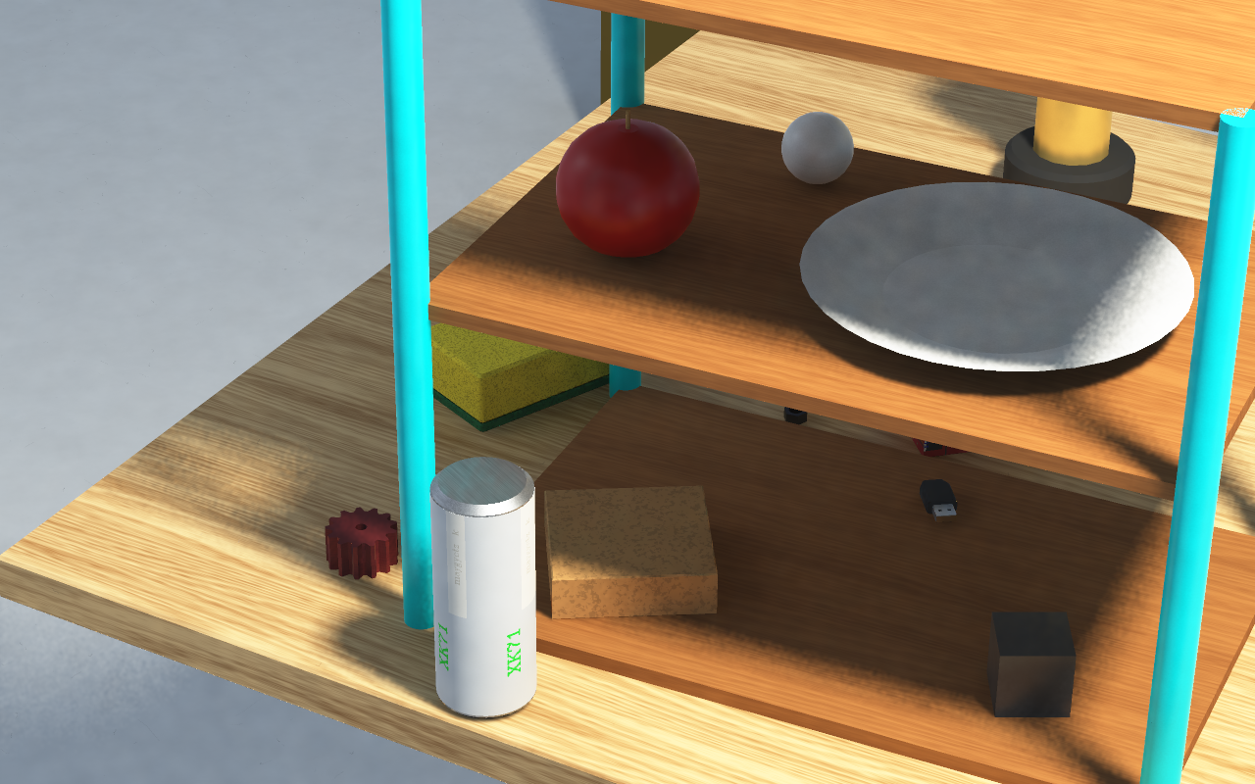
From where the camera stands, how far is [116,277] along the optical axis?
3811mm

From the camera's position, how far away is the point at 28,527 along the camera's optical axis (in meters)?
3.322

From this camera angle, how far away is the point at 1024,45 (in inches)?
53.56

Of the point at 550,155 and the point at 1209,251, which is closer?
the point at 1209,251

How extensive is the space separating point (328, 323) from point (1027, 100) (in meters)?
0.592

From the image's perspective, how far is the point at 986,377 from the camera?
4.865ft

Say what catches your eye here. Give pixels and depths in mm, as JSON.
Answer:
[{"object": "box", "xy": [629, 553], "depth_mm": 1641}, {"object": "can", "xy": [483, 586], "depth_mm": 1524}]

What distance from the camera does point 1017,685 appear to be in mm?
1551

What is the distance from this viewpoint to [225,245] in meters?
3.887

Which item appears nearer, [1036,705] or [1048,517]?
[1036,705]

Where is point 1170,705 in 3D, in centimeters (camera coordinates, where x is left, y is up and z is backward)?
(-26.2, -15.1, -144.9)

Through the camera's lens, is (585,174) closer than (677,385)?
Yes

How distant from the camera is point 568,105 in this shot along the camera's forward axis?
13.948 ft

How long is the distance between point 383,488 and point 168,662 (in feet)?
4.610

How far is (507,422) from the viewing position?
1824 millimetres

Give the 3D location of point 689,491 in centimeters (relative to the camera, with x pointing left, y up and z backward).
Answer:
(-3.5, -5.6, -169.5)

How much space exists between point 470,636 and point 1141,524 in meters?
0.417

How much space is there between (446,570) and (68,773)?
4.992ft
